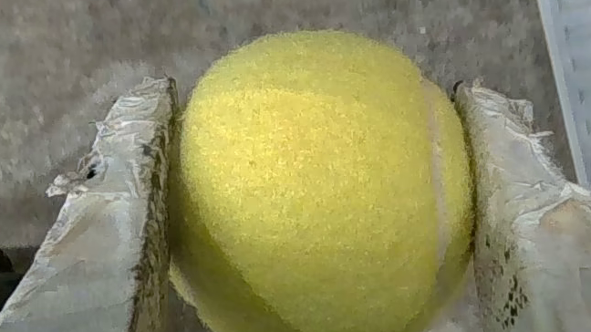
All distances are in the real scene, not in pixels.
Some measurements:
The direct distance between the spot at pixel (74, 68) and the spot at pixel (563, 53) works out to 51.9 centimetres.
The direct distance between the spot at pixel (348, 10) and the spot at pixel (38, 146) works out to 36.8 centimetres.
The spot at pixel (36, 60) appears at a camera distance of 63.0 centimetres.
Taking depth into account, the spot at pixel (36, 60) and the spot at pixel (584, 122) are 58.8 centimetres apart.
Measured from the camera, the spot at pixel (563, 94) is 61.2 centimetres away.
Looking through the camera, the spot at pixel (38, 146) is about 62.9 centimetres away.
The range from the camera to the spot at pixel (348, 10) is 61.9 centimetres.
